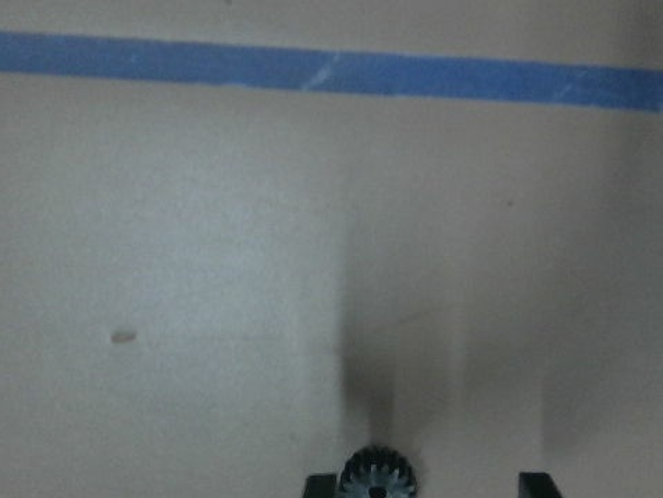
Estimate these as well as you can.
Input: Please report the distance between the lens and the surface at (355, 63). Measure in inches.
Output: Approx. 6.5 in.
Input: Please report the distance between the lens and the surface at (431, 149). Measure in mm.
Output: Approx. 167 mm.
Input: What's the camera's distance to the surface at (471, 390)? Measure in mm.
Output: Approx. 178 mm.
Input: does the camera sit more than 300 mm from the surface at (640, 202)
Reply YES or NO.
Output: NO.
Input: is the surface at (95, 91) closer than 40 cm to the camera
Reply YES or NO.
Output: YES.
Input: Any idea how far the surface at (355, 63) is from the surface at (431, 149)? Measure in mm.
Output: Approx. 29 mm.
